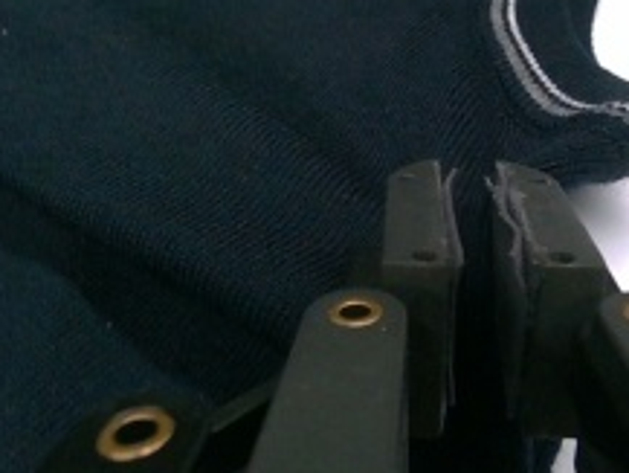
* **deeper object, pixel (105, 277) vs pixel (581, 242):** pixel (105, 277)
* **deeper object, pixel (517, 213) vs pixel (236, 428):** pixel (517, 213)
* **estimated depth of pixel (555, 314):** 0.08 m
* **camera-to-pixel (575, 259) distance:** 0.08 m
* **pixel (244, 439) camera range:** 0.07 m
